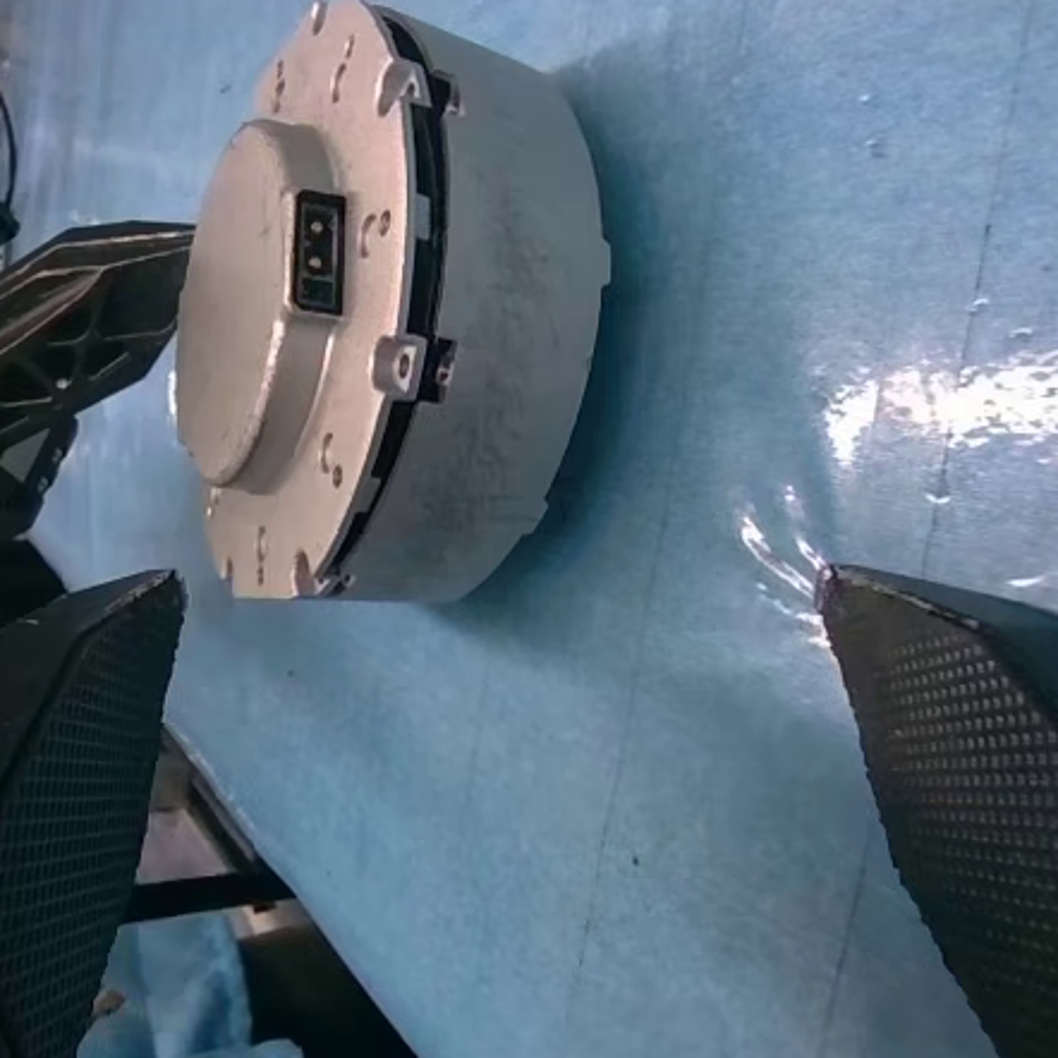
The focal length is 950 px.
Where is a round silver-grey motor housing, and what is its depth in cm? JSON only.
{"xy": [398, 264], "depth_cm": 11.7}
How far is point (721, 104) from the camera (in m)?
0.129
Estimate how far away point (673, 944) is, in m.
0.129
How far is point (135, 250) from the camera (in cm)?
16.7
